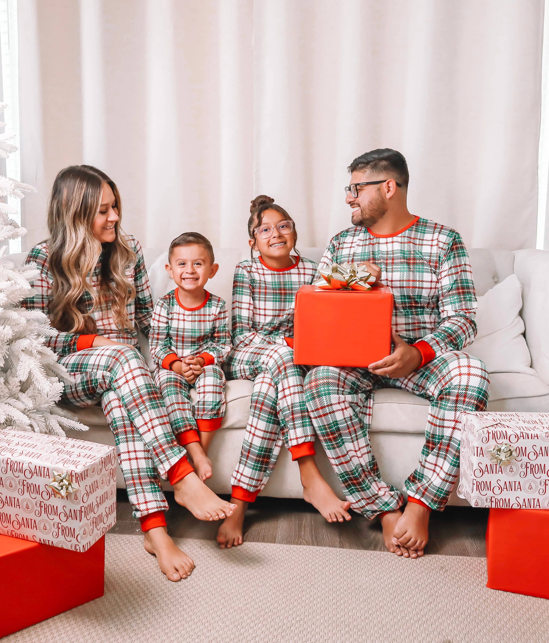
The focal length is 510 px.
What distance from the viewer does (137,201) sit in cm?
233

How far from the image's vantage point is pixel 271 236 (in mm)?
1653

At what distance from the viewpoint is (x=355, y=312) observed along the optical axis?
1279 millimetres

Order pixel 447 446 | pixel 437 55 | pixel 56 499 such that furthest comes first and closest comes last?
pixel 437 55 > pixel 447 446 > pixel 56 499

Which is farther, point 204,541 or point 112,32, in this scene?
point 112,32

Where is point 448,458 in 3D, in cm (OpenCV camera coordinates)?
(42, 33, 125)

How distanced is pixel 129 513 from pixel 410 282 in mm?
1055

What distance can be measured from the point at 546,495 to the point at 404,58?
1.77m

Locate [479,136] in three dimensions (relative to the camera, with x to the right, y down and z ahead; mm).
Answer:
(841, -756, 2096)

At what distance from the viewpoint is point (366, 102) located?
2.11 meters

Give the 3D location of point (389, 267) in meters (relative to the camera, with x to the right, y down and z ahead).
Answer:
(0.35, -0.16, 1.56)

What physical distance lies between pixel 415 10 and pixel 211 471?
1.92 m

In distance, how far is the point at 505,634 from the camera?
977mm

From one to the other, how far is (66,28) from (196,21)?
23.4 inches

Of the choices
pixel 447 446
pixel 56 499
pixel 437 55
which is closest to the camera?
pixel 56 499

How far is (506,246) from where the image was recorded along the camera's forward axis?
2.12 m

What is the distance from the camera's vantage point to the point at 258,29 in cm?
211

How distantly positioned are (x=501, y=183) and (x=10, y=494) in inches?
78.7

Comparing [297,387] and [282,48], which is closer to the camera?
[297,387]

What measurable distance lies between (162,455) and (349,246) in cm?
85

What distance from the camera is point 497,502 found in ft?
3.53

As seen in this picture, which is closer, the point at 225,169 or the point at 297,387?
the point at 297,387

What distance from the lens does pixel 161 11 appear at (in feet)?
7.13
